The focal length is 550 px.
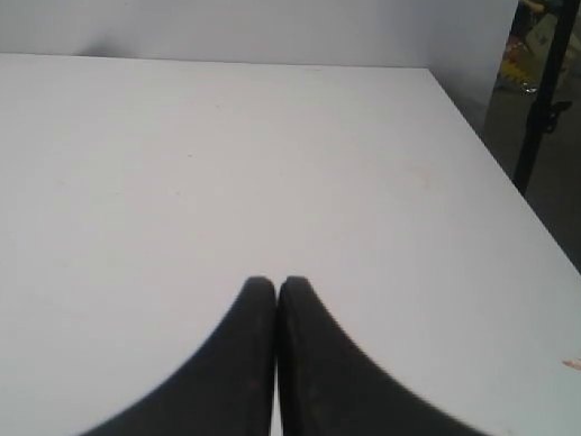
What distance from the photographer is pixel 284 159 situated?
20.26 inches

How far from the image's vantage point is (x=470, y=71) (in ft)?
2.32

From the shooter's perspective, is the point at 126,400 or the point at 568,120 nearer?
the point at 126,400

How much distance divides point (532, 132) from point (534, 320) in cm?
47.9

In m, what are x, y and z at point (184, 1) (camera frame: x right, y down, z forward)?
(-0.125, -0.256, 0.643)

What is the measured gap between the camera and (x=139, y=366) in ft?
1.04

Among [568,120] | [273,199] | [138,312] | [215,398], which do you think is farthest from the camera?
[568,120]

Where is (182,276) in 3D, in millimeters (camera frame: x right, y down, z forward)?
(-74, 40, 378)

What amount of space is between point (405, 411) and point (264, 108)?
55.1cm

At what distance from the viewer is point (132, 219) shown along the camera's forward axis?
0.42 meters

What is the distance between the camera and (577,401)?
1.068 ft

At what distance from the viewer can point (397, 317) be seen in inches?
14.39

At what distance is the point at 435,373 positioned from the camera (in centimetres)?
33.2

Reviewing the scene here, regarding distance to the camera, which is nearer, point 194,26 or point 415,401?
point 415,401

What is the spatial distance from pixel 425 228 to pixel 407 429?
393mm

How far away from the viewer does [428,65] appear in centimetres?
71.9

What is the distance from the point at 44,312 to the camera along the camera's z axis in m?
0.34

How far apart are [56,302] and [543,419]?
29.2cm

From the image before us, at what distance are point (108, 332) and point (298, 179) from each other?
0.22m

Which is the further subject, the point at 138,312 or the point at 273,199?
the point at 273,199

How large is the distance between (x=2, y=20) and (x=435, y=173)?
1.731 ft

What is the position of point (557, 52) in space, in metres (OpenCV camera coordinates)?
(0.333, -0.207, 0.702)

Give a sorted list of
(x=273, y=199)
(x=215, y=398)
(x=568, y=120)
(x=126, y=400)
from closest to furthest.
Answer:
(x=215, y=398), (x=126, y=400), (x=273, y=199), (x=568, y=120)
